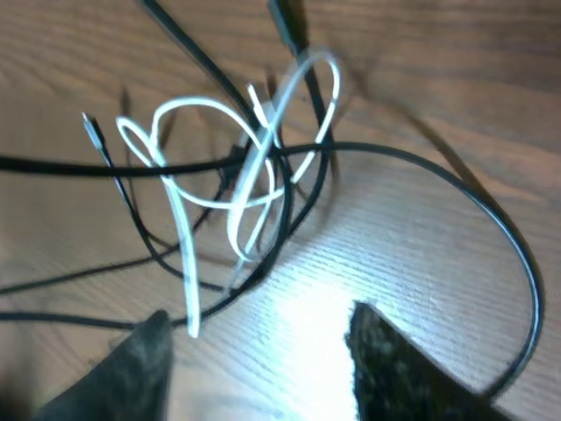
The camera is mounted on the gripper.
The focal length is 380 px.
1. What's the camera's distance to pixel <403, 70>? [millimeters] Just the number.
207
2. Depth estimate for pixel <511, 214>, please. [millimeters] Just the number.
195
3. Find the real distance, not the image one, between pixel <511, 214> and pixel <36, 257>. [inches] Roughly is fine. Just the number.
16
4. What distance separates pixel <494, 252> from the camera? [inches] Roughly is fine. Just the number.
8
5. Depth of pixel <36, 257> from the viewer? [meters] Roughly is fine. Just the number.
0.38
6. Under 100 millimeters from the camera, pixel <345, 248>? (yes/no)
no
